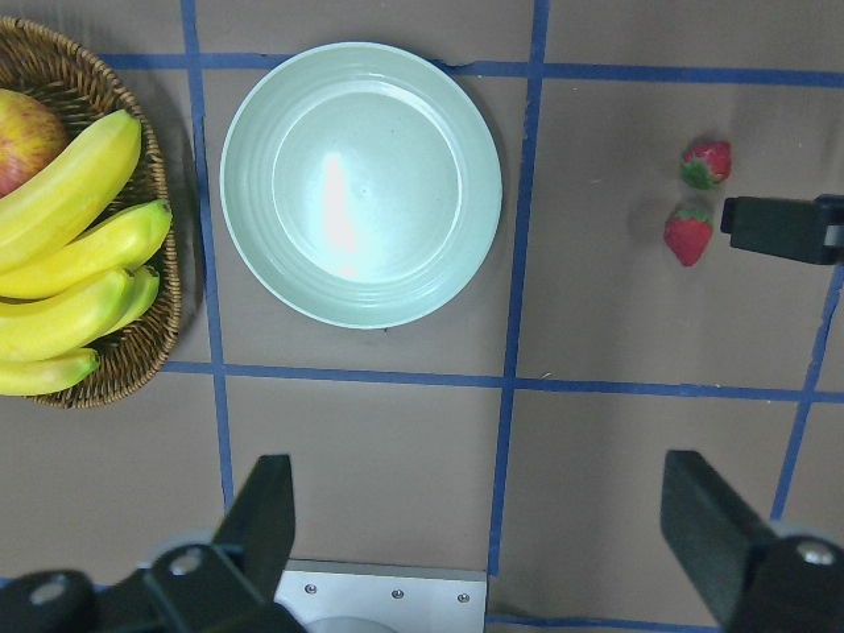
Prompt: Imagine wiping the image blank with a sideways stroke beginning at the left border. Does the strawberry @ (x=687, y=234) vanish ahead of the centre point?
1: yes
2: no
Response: 2: no

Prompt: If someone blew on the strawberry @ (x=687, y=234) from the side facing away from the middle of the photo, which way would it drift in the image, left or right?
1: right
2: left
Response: 2: left

